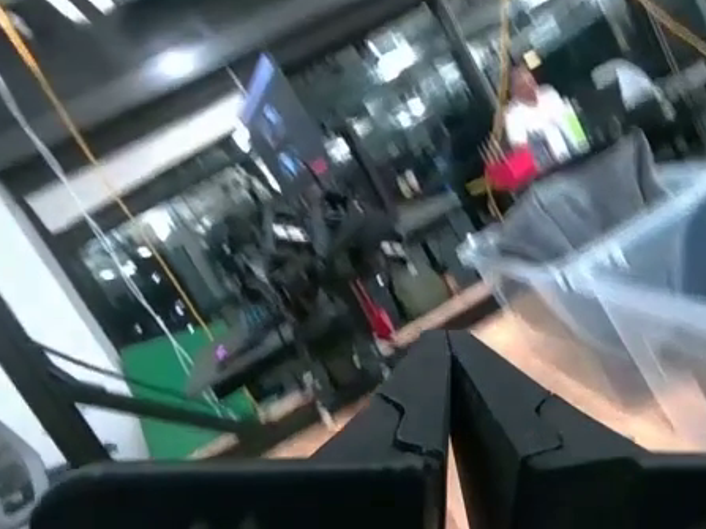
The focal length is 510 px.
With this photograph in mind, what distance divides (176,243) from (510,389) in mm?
2816

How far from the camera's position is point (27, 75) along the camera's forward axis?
257.1 cm

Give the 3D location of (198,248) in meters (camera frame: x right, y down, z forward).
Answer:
(-0.801, -0.083, 2.758)

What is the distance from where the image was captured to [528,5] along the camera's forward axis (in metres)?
2.981

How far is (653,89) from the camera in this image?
2817mm

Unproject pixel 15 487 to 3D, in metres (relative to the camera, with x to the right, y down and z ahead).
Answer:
(-1.252, 0.829, 2.014)

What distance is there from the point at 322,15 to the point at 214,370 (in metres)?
2.348

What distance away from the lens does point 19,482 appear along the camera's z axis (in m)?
2.016

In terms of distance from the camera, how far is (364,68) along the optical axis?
291.8 cm

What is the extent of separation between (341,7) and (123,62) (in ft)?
3.786

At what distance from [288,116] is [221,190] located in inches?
65.53

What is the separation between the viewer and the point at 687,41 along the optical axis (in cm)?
305.1

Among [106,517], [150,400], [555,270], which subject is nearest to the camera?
[106,517]

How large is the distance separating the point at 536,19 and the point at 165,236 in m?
2.478

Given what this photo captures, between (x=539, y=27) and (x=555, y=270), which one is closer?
(x=555, y=270)

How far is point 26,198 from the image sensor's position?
8.593 feet

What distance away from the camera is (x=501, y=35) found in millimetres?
2974

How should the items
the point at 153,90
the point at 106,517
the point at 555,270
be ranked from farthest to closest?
the point at 153,90, the point at 555,270, the point at 106,517

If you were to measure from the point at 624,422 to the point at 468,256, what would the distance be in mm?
228

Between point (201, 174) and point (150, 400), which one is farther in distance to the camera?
point (201, 174)

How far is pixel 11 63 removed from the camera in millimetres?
2560

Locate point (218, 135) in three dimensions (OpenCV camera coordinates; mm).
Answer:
(-690, -672, 2723)

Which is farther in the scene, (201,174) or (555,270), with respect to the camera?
(201,174)
